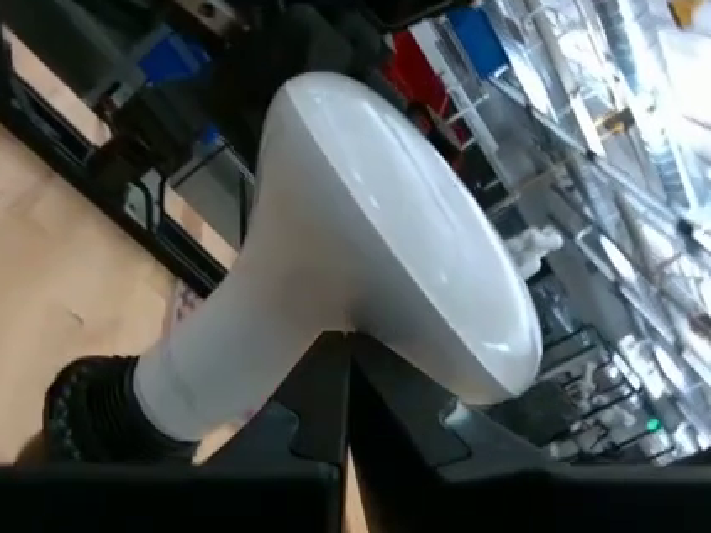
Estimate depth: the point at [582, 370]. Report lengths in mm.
around 5199 millimeters

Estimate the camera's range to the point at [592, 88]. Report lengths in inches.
around 184.2 inches

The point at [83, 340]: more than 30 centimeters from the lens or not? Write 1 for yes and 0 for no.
1

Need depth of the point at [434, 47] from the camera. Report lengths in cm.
around 361.4 centimeters

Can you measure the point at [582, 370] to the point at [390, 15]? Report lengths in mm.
around 5461 millimeters

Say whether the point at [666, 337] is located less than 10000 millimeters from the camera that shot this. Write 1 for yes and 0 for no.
1

